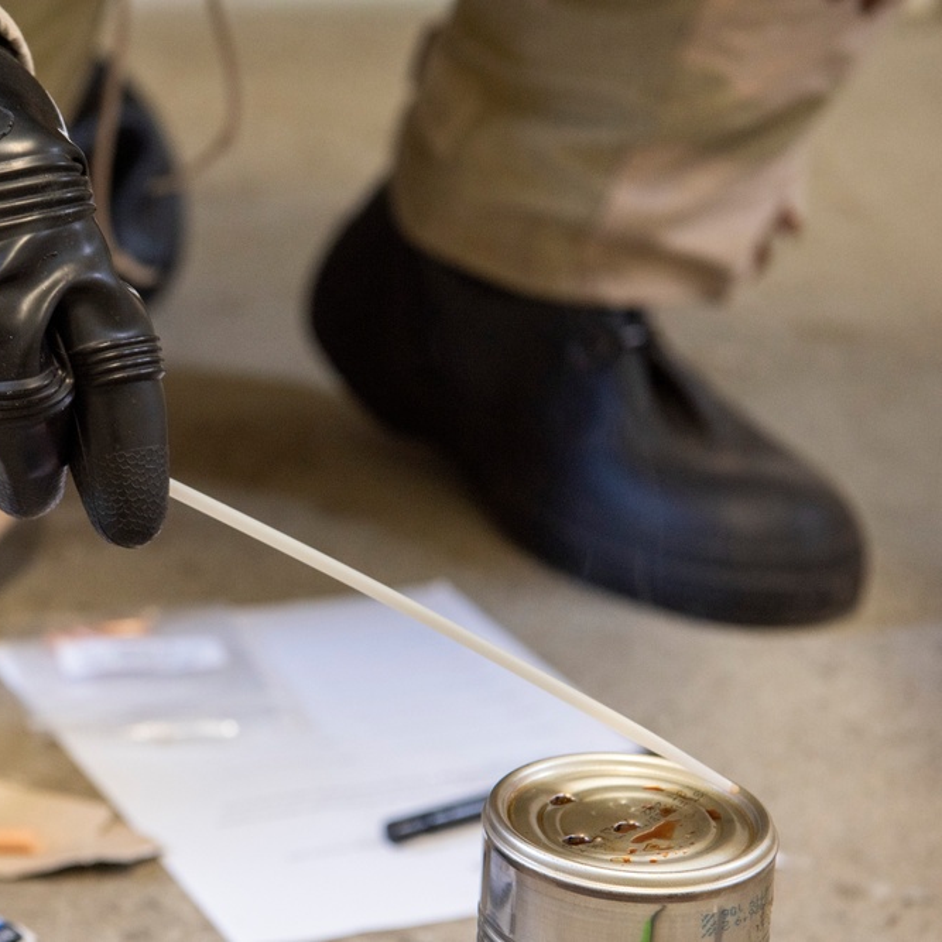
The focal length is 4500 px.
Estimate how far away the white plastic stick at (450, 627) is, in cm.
122.4
